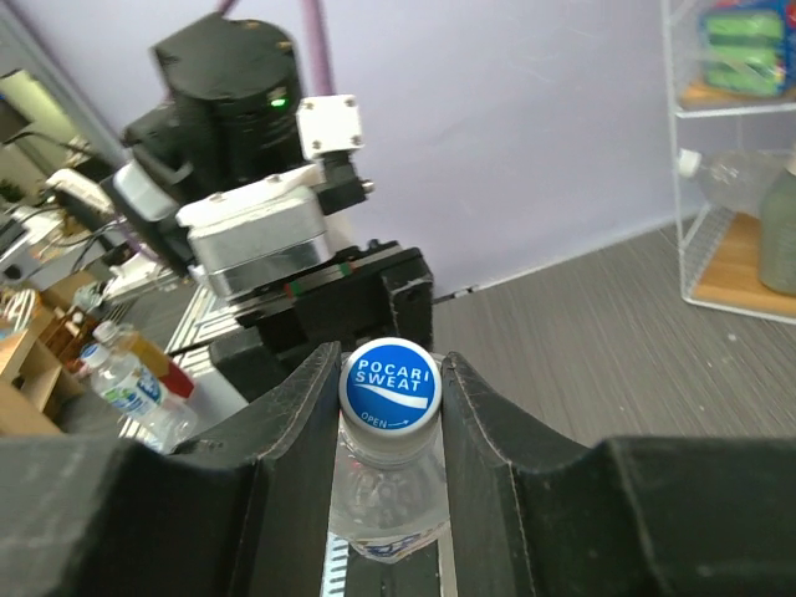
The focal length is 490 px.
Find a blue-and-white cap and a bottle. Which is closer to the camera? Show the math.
Blue-and-white cap: pixel (391, 382), depth ≈ 13.2 cm
Bottle: pixel (120, 378), depth ≈ 68.9 cm
Comparison: 13.2 < 68.9
Answer: blue-and-white cap
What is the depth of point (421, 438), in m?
0.139
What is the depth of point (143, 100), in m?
0.639
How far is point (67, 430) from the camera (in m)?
2.434
